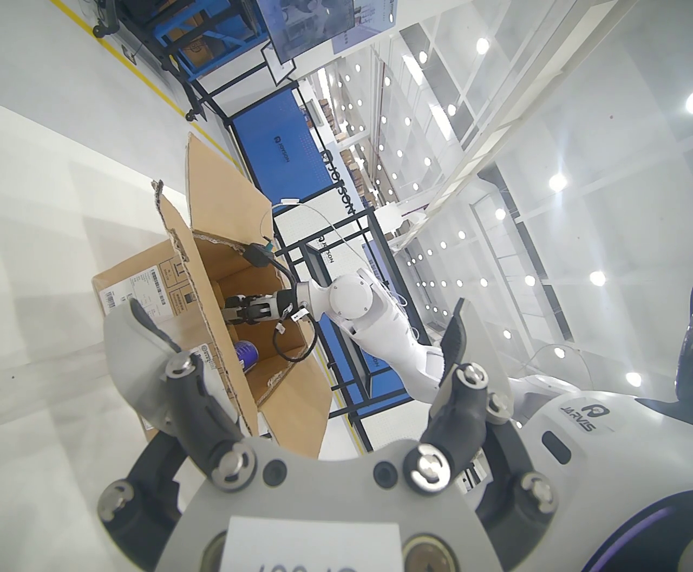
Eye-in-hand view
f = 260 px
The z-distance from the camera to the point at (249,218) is 0.47 m.
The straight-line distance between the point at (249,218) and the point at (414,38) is 5.28 m.
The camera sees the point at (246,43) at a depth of 2.53 m.
